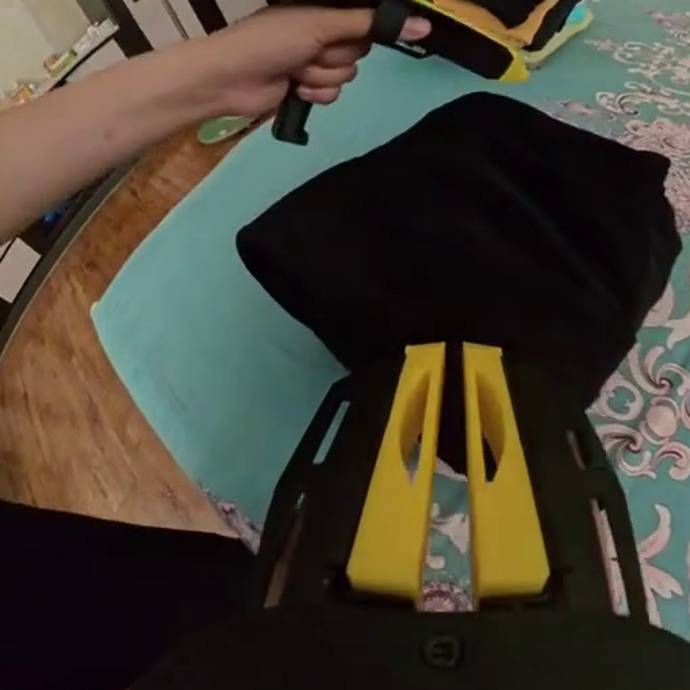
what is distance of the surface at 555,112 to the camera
That's 466 mm.
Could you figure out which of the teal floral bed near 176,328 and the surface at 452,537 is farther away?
The teal floral bed near 176,328 lies farther out.
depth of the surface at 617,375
The camera is 291 mm from the surface at 617,375.
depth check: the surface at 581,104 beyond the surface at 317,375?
yes
